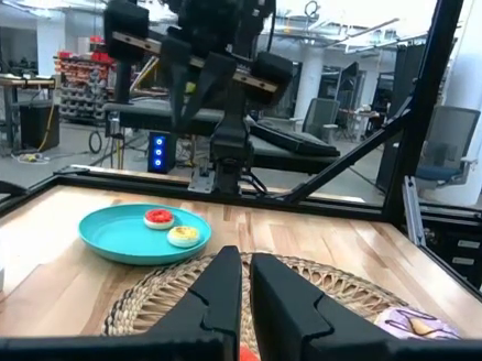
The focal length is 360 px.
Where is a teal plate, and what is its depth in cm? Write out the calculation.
Position in the image: (114, 231)
Edge pixels: (80, 234), (210, 234)
Size in pixels = 210 - 80 = 130 px
Real size: about 15.8 cm
Distance = focal length * real size / size in pixels = 360 * 15.8 / 130 = 43.8 cm
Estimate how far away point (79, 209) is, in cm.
49.0
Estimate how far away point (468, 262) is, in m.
0.78
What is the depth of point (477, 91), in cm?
256.8
